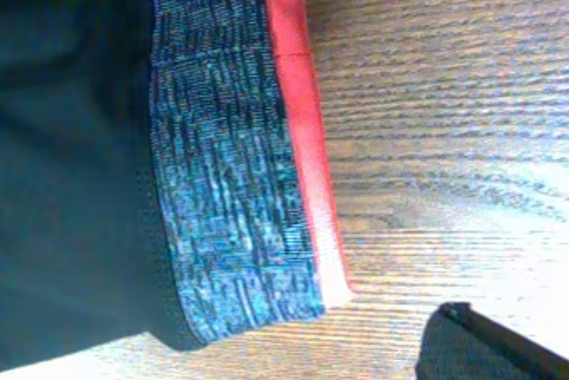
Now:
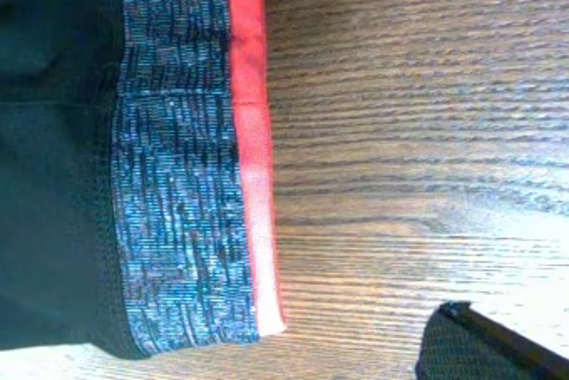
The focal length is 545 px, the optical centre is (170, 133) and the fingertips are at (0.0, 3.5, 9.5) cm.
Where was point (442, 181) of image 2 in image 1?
[396, 177]
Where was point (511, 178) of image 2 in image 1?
[460, 172]
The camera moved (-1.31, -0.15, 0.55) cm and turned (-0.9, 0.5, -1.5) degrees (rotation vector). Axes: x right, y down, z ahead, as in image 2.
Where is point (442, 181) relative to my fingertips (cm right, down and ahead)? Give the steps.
Same point in image 1: (396, 177)
Lens distortion: small
With the camera's turn undone = (396, 177) rotated by (0.9, -0.5, 1.5) degrees = (389, 174)
Shift in x = 389 − 442 = -53 px
Pixels from centre = 389 − 170 = 219 px
Depth = (focal length × move right − pixels from centre × move ahead) / shift = (545 × (-1.31) − 219 × 0.55) / (-53) = (-713.95 − 120.45) / (-53) = -834.4 / (-53) = 15.7 cm
Right of the camera = (x − centre x) × depth / focal length = (442 − 170) × 15.7 / 545 = 7.8 cm
Down from the camera = (y − centre y) × depth / focal length = (181 − 133) × 15.7 / 545 = 1.4 cm
From the fingertips = (right, down, depth) − fingertips = (7.8, 1.4, 15.7) − (0.0, 3.5, 9.5) = (7.8, -2.1, 6.2) cm
Between the fingers? no
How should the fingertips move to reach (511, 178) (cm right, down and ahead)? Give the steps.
Same point in image 1: (460, 172)
Lens distortion: small
With the camera's turn undone = (460, 172) rotated by (0.9, -0.5, 1.5) degrees = (453, 171)
Shift in x = 453 − 511 = -58 px
Pixels from centre = 453 − 170 = 283 px
Depth = (focal length × move right − pixels from centre × move ahead) / shift = (545 × (-1.31) − 283 × 0.55) / (-58) = (-713.95 − 155.65) / (-58) = -869.6 / (-58) = 15.0 cm
Right of the camera = (x − centre x) × depth / focal length = (511 − 170) × 15.0 / 545 = 9.4 cm
Down from the camera = (y − centre y) × depth / focal length = (178 − 133) × 15.0 / 545 = 1.2 cm
From the fingertips = (right, down, depth) − fingertips = (9.4, 1.2, 15.0) − (0.0, 3.5, 9.5) = (9.4, -2.3, 5.5) cm
Between the fingers? no
